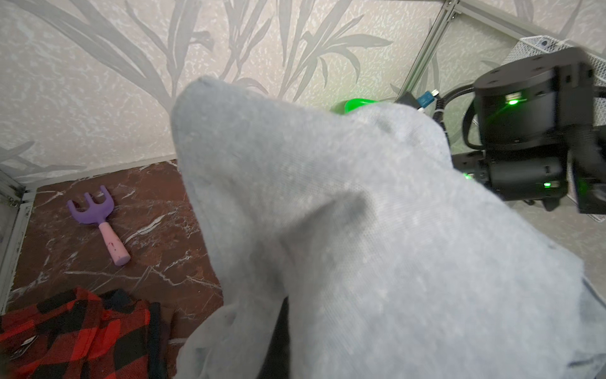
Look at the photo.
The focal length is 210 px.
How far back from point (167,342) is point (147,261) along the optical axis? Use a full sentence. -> The additional distance from the camera to point (147,261), beyond point (167,342), is 8.3 cm.
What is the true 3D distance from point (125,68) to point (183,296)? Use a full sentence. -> The actual distance between point (125,68) and point (183,296) is close to 45.6 cm.
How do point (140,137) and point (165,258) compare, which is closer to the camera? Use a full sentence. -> Comparing how far point (140,137) and point (165,258) are from the camera, the nearer is point (165,258).
